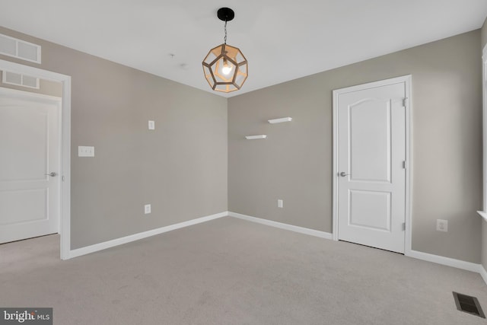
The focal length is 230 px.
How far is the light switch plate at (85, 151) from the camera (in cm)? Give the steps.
Endpoints: (77, 151), (94, 151)
True size ≈ 21.0 cm
Size in pixels = 94 - 77 = 17 px
Distance = focal length * true size / size in pixels = 230 * 21.0 / 17 = 284.1 cm
